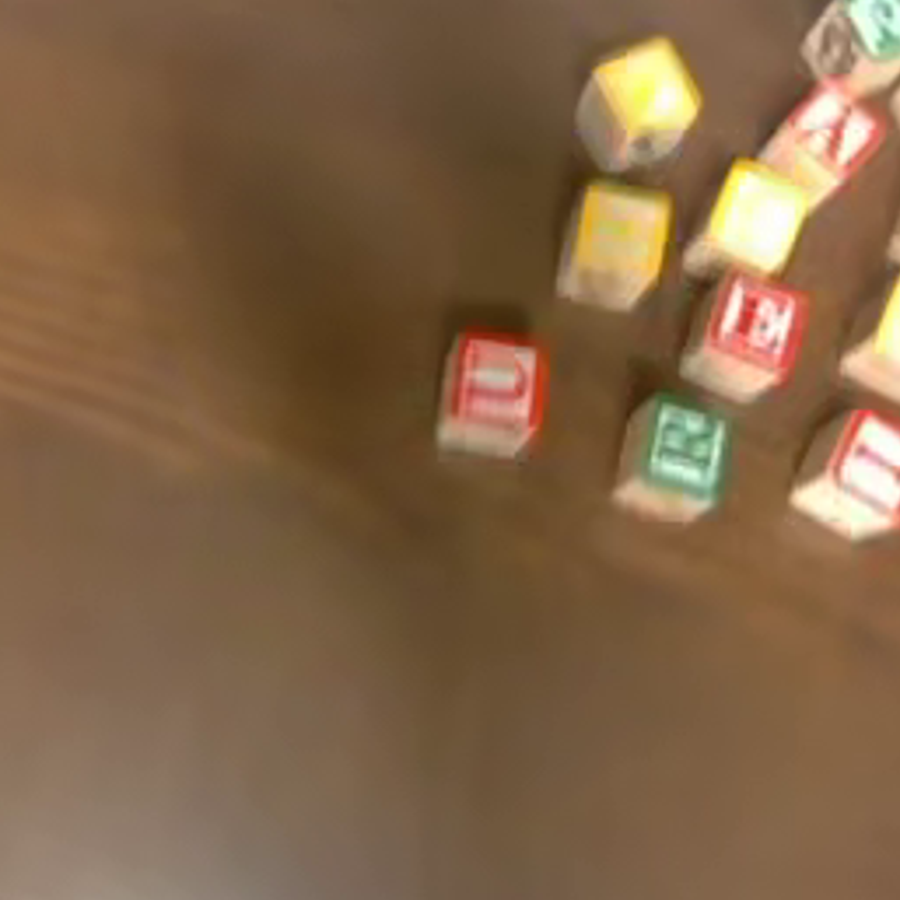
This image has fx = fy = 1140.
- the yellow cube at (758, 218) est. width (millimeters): 31
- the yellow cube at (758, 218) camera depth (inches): 15.7
